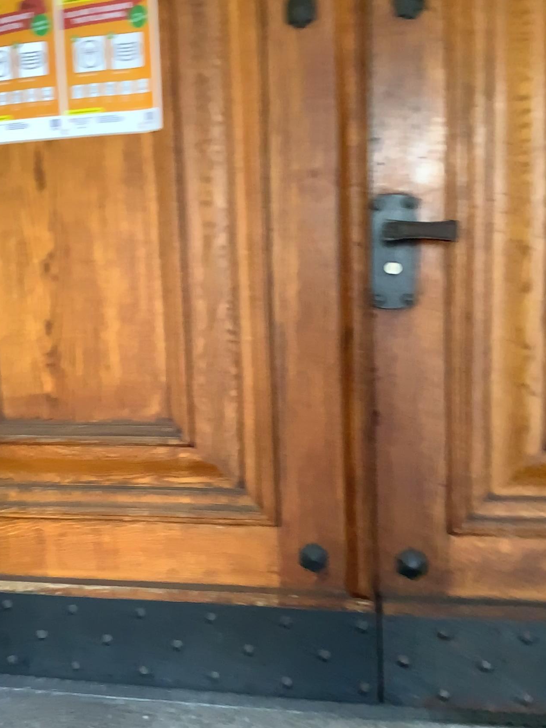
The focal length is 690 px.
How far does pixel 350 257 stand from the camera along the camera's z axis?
1371 millimetres

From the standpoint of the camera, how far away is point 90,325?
1.47 m

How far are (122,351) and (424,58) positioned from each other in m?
0.83

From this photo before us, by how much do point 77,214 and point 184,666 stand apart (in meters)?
1.01

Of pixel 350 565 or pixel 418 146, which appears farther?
pixel 350 565

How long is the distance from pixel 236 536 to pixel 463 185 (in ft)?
2.81

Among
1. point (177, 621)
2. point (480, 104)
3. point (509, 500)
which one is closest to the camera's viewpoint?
point (480, 104)

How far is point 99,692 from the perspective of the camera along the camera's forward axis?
1.51 metres

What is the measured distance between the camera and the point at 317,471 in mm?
1444

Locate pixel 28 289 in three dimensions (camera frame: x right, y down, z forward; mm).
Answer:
(-532, -162, 1489)

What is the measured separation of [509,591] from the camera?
1410 mm

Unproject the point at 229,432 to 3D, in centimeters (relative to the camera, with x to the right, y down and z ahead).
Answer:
(-9, 15, 146)

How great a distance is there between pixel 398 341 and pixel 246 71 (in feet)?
2.00

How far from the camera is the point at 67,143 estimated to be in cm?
143

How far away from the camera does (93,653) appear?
1.56 metres

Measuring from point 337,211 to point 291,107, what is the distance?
0.73 ft

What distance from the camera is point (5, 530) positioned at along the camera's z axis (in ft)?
5.19

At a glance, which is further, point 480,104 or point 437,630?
point 437,630

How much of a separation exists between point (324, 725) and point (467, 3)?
4.65 ft

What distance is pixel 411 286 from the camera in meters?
1.36

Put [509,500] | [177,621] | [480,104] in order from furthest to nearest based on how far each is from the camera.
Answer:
1. [177,621]
2. [509,500]
3. [480,104]

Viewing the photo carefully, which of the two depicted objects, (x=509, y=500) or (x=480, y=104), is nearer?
(x=480, y=104)

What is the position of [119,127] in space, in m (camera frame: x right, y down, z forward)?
(-0.31, -0.48, 1.41)
